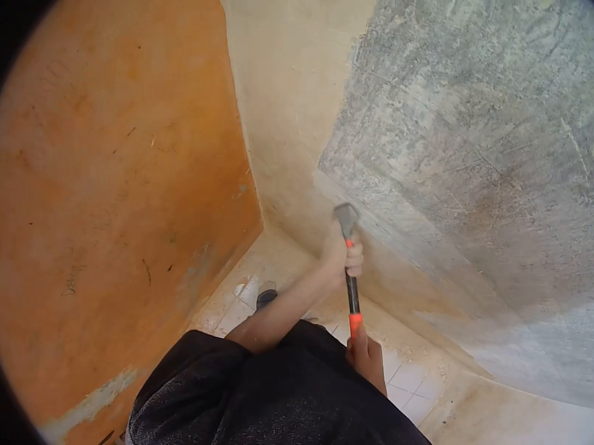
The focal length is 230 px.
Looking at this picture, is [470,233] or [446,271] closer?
[470,233]

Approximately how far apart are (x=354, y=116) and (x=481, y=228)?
19.5 centimetres

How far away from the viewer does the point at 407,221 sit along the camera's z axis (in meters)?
0.315

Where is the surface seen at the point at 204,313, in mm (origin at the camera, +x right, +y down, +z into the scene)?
(-581, 546, 1244)

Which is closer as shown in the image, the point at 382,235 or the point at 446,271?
the point at 446,271

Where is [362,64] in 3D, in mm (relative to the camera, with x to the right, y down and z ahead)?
(51, -137, 155)

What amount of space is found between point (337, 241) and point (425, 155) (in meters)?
0.228

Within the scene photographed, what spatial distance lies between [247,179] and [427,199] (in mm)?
523

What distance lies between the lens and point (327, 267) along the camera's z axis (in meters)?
0.377

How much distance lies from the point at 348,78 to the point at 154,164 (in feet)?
0.921

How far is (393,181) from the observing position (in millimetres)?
266

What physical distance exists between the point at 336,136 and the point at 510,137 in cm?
20.4

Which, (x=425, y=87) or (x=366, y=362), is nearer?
(x=425, y=87)

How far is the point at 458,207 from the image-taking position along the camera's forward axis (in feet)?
0.684

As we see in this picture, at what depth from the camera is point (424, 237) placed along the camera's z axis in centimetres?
31.7

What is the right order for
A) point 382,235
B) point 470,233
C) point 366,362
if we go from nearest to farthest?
point 470,233, point 366,362, point 382,235

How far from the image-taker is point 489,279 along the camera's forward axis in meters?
0.255

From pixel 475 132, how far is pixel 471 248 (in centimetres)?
18.4

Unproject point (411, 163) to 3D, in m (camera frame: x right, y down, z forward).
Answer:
(0.120, -0.064, 0.216)

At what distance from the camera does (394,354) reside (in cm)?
134.2

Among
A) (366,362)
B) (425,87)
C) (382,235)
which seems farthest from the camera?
(382,235)

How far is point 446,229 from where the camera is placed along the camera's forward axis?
257 mm

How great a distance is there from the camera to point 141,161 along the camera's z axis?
256 mm
